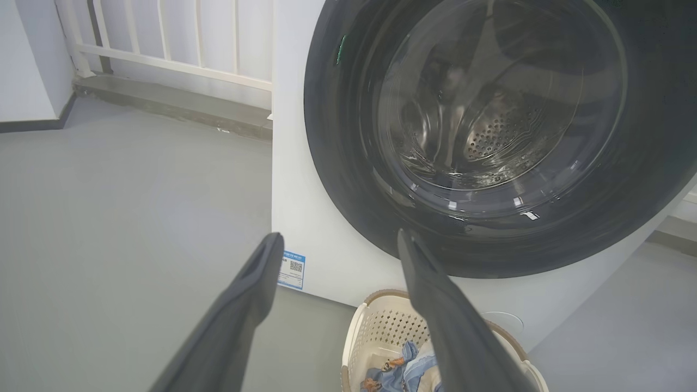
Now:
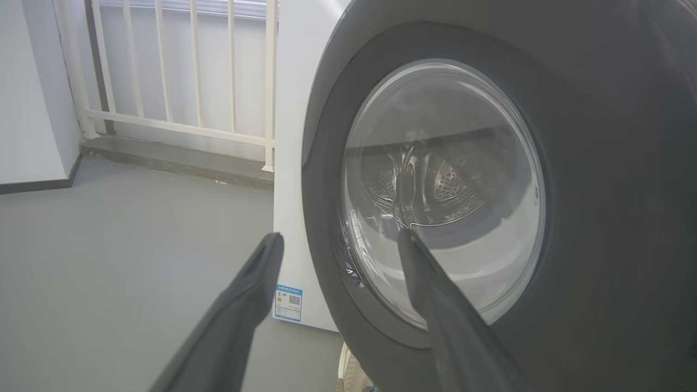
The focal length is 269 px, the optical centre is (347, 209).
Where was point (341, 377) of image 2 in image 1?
[345, 363]
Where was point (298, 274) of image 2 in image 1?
[300, 240]
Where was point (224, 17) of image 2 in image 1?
out of view
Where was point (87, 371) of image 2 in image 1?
[67, 331]
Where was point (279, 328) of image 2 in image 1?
[281, 296]
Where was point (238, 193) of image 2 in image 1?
[242, 143]
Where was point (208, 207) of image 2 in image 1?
[208, 157]
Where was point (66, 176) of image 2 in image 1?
[56, 117]
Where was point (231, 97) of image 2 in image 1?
[234, 31]
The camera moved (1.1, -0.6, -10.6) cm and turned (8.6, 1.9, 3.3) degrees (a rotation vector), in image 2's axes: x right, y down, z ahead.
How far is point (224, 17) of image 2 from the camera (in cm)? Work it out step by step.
In image 1: out of view, so can't triangulate
Depth by eye ≈ 124.7 cm
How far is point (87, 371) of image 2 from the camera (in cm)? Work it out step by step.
In image 1: (67, 331)
Lens distortion: too large to triangulate
Depth by eye ≈ 52.7 cm
